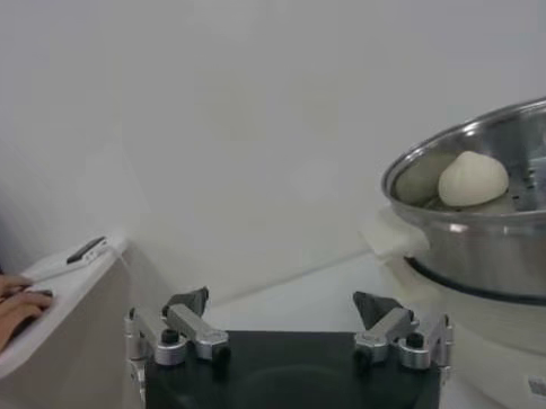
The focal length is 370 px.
Q1. Could you estimate how far the spot at pixel (x=317, y=104) is from the camera? I need it in mm. Leave out the unit.
A1. 639

Q2. need distance the spot at pixel (x=423, y=82) to the spot at pixel (x=317, y=104)
I need it in mm. Leave out the unit.
A2. 179

Q3. what is distance of the spot at pixel (x=423, y=82) to the camera
I need it in mm. Leave out the unit.
A3. 622

Q4. Could you estimate how far the spot at pixel (x=98, y=29) is from the camera? I need it in mm. Leave out the unit.
A4. 613

Q5. What's the distance to the spot at pixel (x=109, y=73) from the camera position? I need it in mm. Leave out the unit.
A5. 634

Q6. Distance from the spot at pixel (x=98, y=29) to the spot at pixel (x=109, y=73)? I need it in mm. Leave out the unit.
A6. 71

